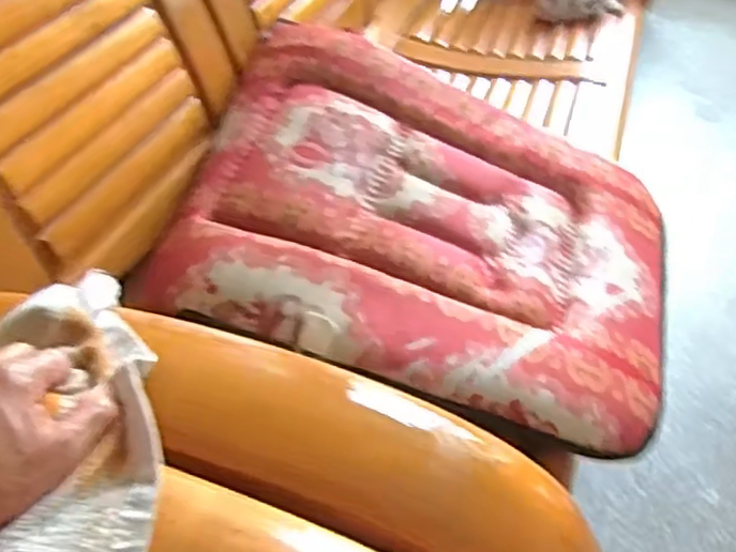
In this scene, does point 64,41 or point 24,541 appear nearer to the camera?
point 24,541

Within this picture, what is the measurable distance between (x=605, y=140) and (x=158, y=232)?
794 millimetres

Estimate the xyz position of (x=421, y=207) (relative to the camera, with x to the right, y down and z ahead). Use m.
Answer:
(0.068, -0.087, 0.900)

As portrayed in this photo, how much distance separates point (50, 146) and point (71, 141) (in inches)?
1.08

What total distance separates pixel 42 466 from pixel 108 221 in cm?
46.8

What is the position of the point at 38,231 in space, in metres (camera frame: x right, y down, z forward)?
(-0.328, -0.047, 0.757)

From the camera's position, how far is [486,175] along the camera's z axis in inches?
38.13

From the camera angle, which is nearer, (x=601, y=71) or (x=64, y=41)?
(x=64, y=41)

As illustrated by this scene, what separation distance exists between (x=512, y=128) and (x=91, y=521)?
80.6 cm

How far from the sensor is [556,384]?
0.735 meters

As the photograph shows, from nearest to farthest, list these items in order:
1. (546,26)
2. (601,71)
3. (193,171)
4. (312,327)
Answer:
(312,327) → (193,171) → (601,71) → (546,26)

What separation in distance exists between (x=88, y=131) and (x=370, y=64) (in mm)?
386

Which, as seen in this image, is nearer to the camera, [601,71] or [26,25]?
[26,25]

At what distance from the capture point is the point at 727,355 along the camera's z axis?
138.4cm

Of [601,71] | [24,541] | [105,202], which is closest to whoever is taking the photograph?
[24,541]

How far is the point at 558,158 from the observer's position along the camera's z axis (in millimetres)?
1039

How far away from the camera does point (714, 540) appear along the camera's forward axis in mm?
1107

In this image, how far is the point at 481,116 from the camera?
103.8 cm

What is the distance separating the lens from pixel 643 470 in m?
1.198

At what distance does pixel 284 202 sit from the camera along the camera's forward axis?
0.841 meters

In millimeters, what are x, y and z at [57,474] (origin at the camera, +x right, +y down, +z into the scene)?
(-169, 108, 421)

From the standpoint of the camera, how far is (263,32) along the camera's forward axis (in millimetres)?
1079

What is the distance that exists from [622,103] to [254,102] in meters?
0.751
